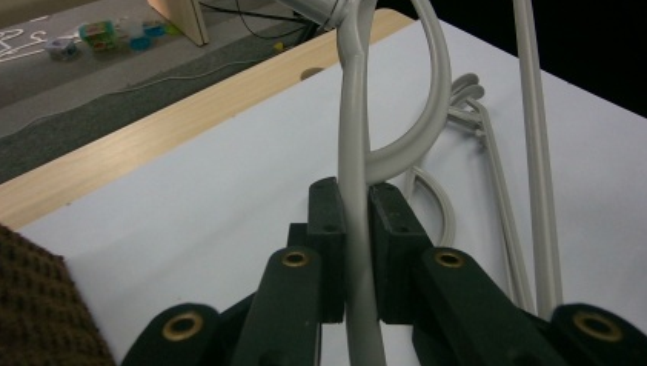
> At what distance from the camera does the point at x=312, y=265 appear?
About 6.9 cm.
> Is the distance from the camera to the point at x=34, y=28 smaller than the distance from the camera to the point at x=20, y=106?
No
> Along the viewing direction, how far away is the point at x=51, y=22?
Depth: 185.7 cm.
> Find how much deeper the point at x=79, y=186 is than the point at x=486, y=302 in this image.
My estimate is 32.7 cm.
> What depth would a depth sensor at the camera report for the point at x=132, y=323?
About 27.7 cm from the camera.
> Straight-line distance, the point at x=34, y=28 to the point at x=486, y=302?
253.4 cm or so.
